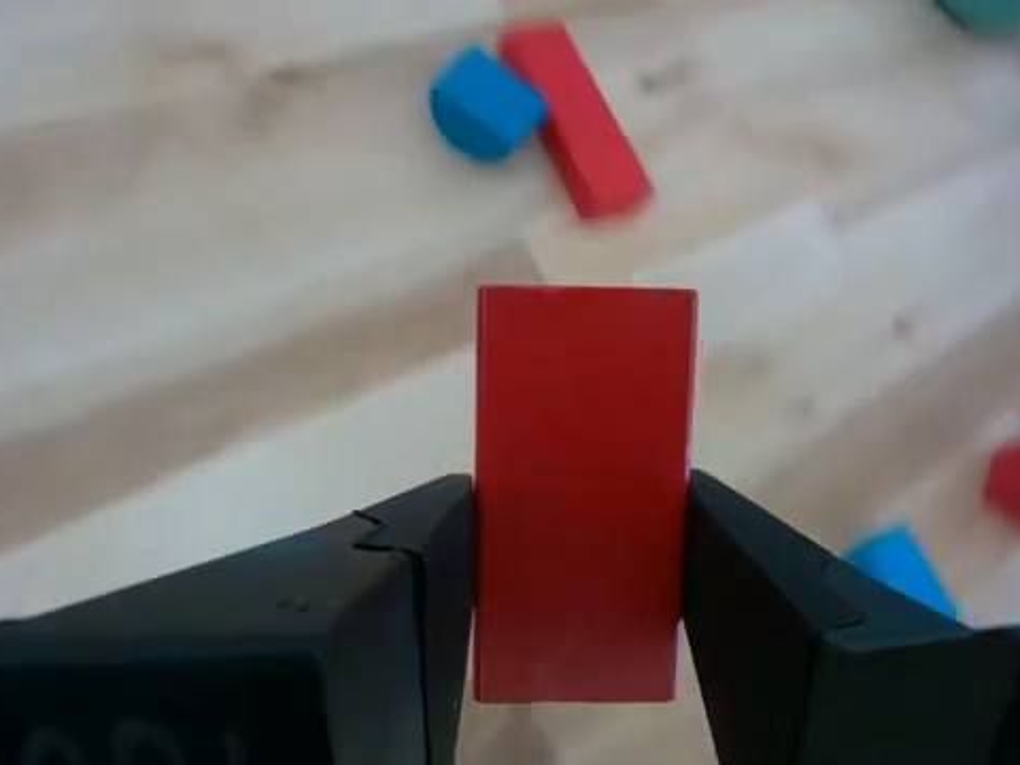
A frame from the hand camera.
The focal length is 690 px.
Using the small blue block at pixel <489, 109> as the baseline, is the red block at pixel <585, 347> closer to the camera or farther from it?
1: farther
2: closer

2: closer

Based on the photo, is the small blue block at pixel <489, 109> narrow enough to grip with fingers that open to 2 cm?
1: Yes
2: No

2: No

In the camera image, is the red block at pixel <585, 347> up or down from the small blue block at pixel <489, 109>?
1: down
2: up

1: down

